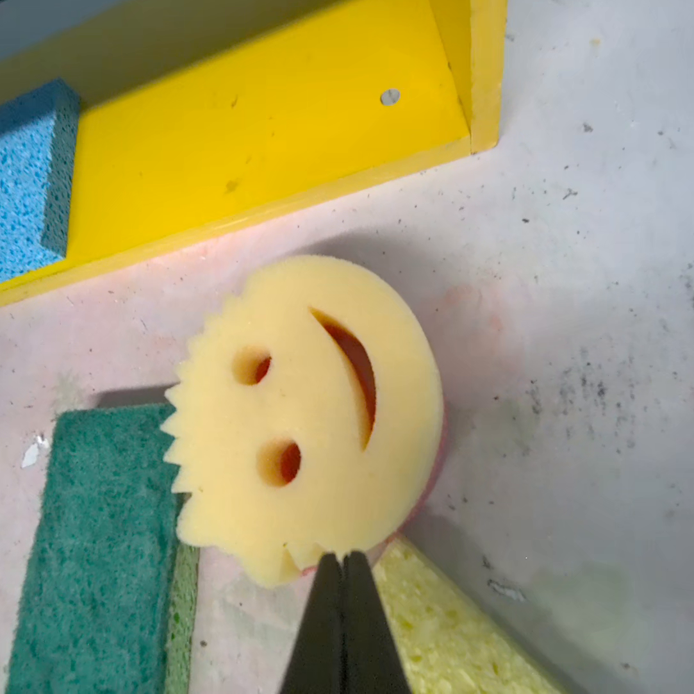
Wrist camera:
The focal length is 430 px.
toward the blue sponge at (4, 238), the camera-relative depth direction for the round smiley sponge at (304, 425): farther
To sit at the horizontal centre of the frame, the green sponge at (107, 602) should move right.
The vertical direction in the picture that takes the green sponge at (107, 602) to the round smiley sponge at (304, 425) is up.
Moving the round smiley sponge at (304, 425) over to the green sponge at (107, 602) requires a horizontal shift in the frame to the left.
